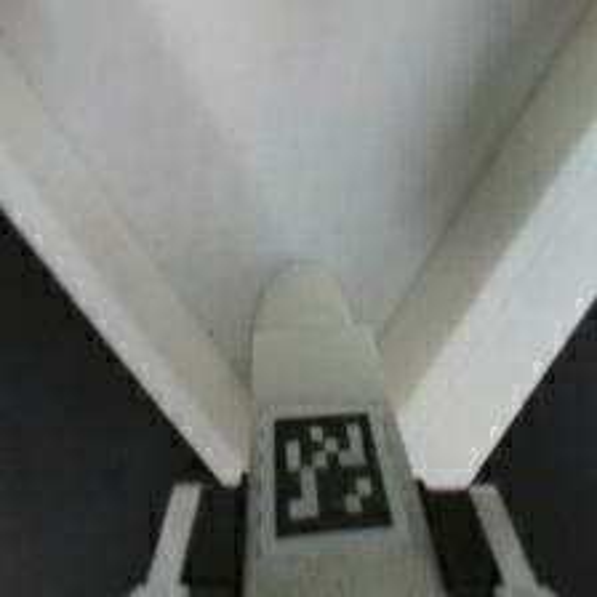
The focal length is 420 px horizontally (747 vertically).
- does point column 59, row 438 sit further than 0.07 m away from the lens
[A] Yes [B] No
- [A] Yes
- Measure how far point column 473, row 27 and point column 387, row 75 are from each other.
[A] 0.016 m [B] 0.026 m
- [B] 0.026 m
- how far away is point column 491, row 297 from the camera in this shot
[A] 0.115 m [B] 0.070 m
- [A] 0.115 m
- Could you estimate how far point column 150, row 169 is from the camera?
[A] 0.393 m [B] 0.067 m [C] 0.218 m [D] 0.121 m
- [D] 0.121 m
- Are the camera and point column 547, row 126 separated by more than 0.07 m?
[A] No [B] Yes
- [B] Yes
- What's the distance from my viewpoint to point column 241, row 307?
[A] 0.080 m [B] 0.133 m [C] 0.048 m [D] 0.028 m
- [B] 0.133 m
